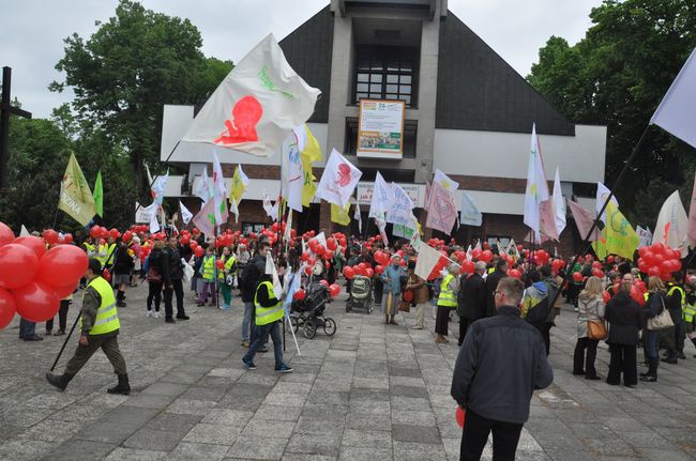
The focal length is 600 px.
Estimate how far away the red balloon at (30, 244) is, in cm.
560.9
